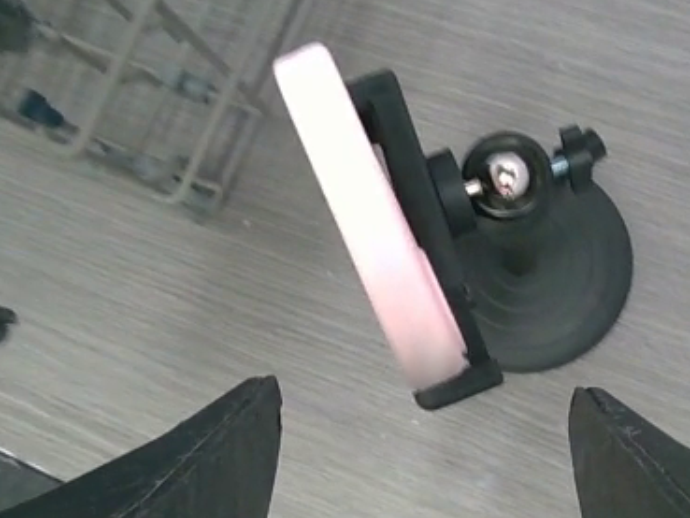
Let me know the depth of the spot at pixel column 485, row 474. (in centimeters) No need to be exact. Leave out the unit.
36

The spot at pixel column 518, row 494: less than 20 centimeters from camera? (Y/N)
N

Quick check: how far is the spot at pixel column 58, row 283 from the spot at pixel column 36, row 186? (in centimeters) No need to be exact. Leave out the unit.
6

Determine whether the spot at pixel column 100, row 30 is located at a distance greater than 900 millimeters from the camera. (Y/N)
N

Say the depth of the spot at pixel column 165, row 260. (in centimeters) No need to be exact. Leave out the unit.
43

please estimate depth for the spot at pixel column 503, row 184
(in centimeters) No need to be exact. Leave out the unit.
21

